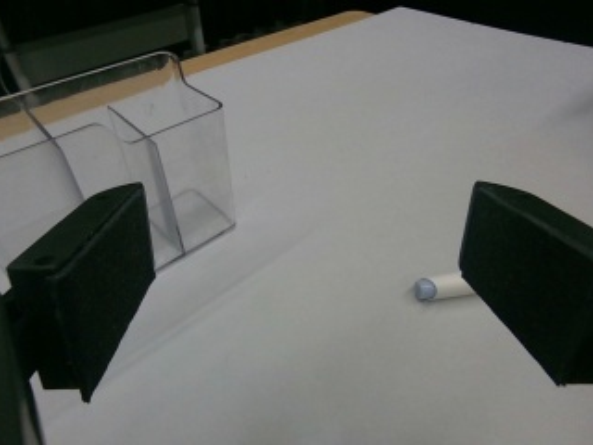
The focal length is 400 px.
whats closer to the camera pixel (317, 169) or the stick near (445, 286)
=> stick near (445, 286)
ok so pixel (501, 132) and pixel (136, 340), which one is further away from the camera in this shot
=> pixel (501, 132)
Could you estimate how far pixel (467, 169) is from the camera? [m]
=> 0.321
